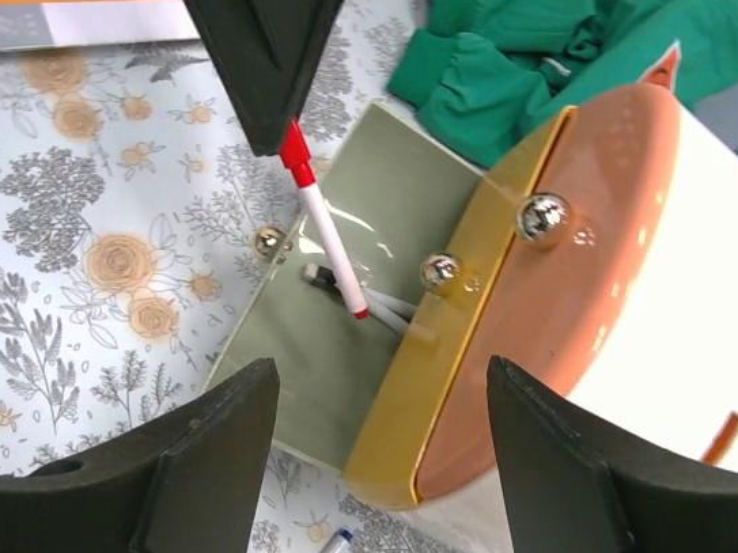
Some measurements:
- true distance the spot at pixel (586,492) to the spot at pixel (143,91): 407mm.
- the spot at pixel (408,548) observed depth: 356mm.
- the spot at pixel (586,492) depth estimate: 75mm.
